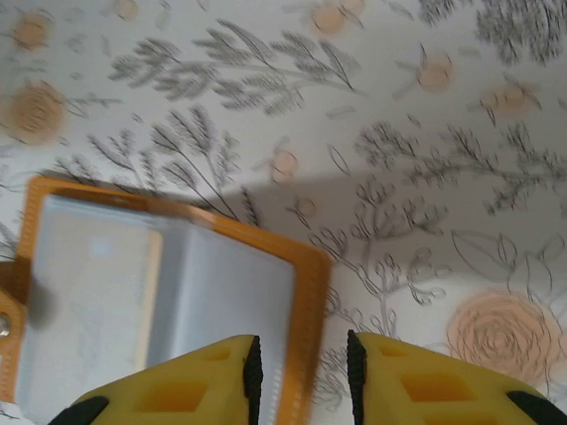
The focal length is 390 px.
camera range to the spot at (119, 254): 16.1 cm
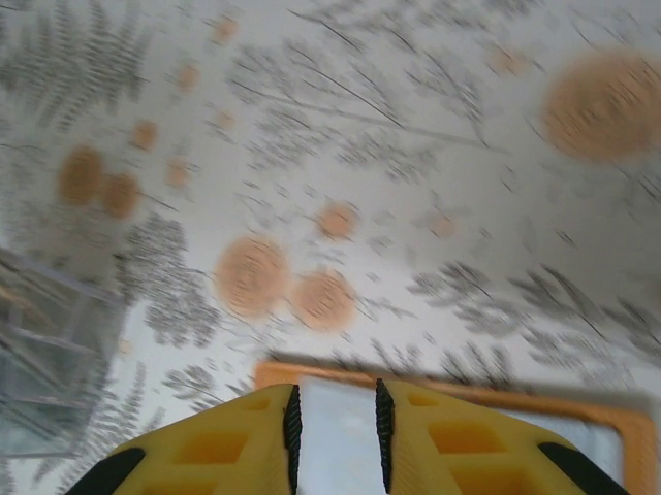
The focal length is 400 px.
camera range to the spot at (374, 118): 19.3 cm
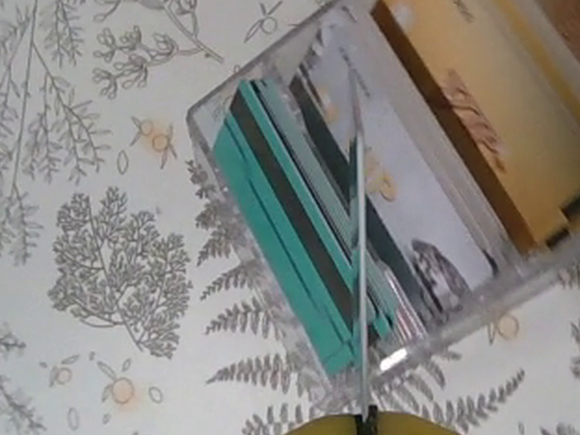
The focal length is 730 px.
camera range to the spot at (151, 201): 29.0 cm
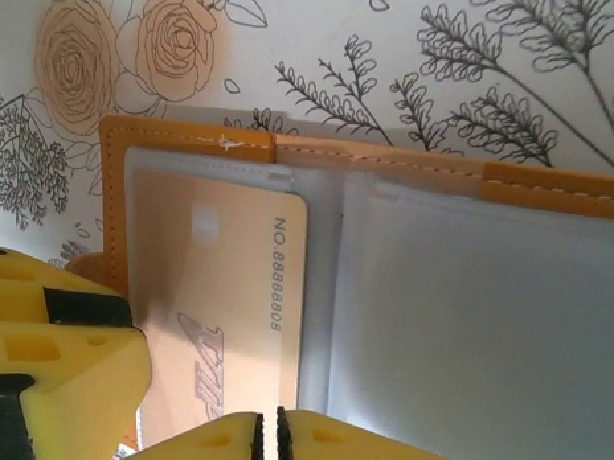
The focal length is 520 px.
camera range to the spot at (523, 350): 8.6 cm
